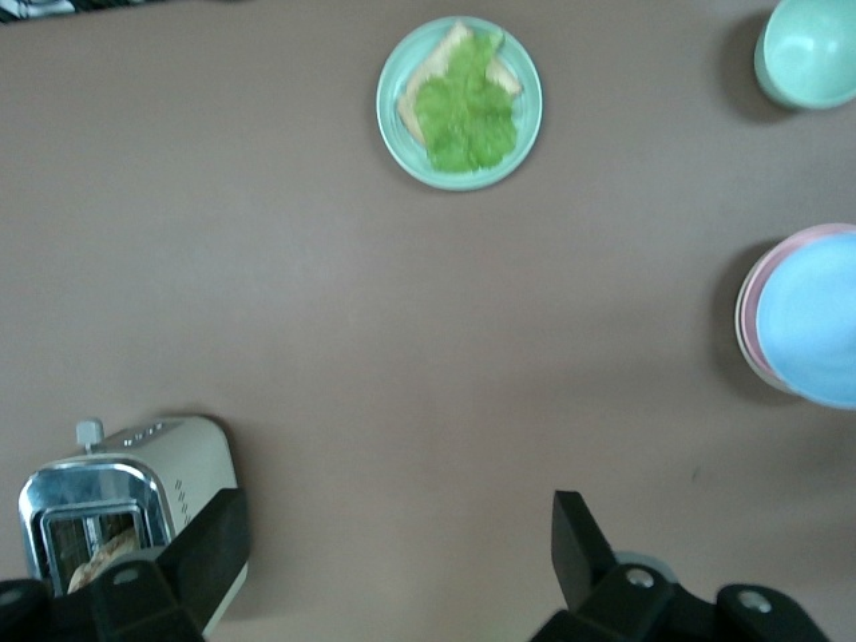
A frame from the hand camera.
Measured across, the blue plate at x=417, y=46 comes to 20.2 centimeters.
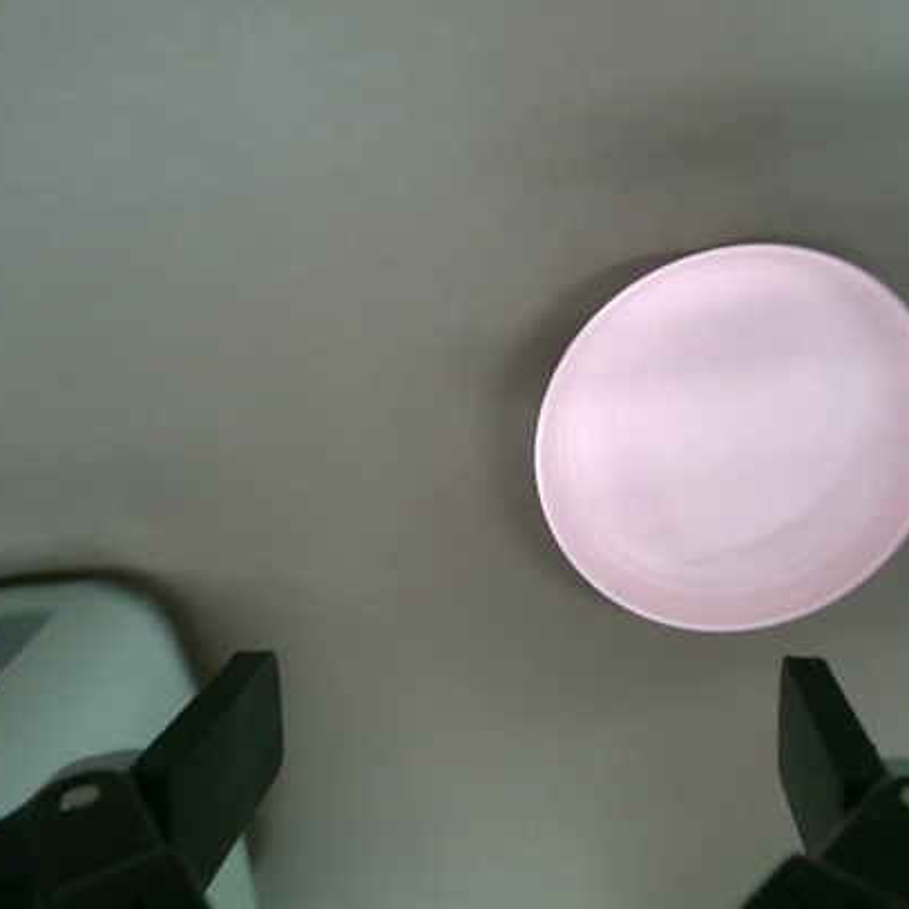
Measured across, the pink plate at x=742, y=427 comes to 20.0 centimeters.
